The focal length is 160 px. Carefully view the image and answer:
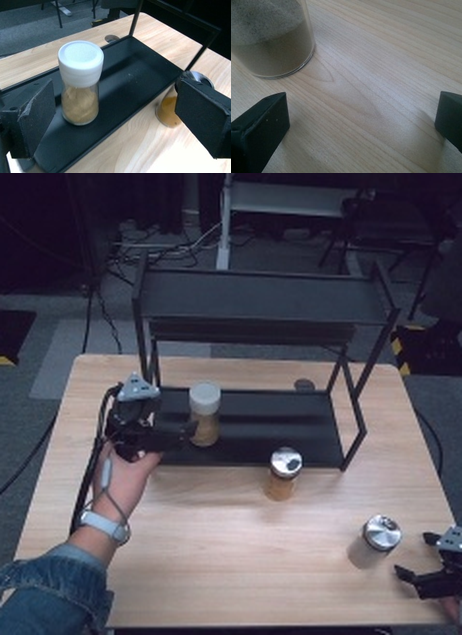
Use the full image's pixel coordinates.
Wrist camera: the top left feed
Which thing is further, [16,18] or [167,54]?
[16,18]

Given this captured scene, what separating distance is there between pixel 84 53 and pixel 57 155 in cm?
15.9

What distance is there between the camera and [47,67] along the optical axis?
366 millimetres

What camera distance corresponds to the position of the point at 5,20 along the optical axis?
75.35 inches

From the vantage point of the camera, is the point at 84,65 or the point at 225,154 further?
the point at 84,65

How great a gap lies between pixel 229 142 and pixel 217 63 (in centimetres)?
50.5

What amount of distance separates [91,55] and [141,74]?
0.215 meters

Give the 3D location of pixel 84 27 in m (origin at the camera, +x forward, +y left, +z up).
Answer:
(2.110, 0.422, 0.813)

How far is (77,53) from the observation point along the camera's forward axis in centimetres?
19.8

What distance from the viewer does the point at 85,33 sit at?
0.499m

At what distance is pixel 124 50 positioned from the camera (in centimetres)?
45.0

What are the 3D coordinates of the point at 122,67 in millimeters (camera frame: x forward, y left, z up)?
(400, -16, 48)

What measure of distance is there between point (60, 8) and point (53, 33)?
2.159ft

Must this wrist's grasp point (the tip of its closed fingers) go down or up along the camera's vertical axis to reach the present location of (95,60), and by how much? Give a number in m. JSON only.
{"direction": "up", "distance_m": 0.034}

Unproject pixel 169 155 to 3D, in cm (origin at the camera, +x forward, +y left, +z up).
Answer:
(27.7, -9.2, -11.9)

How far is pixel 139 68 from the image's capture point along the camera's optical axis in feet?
1.336

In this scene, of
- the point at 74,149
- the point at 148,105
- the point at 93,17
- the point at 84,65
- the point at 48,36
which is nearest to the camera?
the point at 84,65

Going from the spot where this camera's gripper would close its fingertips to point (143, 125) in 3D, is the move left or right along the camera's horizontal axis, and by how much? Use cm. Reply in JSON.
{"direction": "right", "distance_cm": 5.2}

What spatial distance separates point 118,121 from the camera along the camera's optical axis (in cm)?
29.4

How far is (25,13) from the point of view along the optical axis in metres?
2.099

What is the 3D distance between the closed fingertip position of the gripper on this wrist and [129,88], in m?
0.244

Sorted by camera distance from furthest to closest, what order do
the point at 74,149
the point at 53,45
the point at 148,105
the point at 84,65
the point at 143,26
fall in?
1. the point at 143,26
2. the point at 53,45
3. the point at 148,105
4. the point at 74,149
5. the point at 84,65

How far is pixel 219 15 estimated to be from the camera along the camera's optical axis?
688 mm

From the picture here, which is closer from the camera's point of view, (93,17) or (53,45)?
(53,45)

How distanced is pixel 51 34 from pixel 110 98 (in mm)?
1848

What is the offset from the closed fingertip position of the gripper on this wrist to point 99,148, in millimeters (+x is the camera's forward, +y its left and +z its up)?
(147, 28, -101)

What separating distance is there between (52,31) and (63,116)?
1944mm
